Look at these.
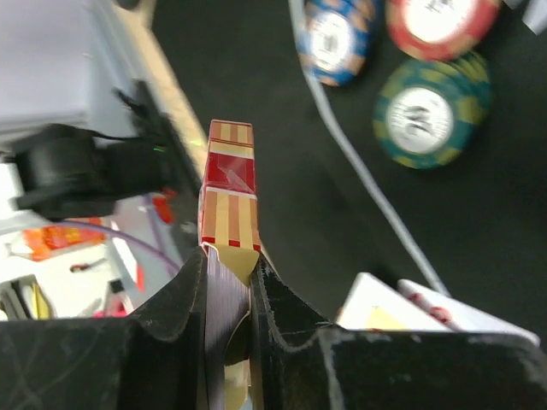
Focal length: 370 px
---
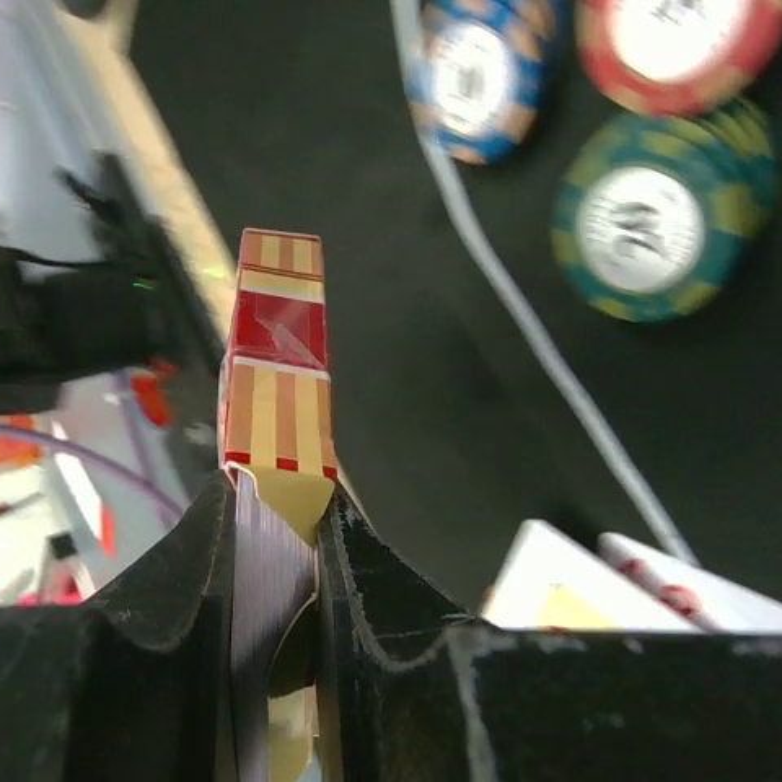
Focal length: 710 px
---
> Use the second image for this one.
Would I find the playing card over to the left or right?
right
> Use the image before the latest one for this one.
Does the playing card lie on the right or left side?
right
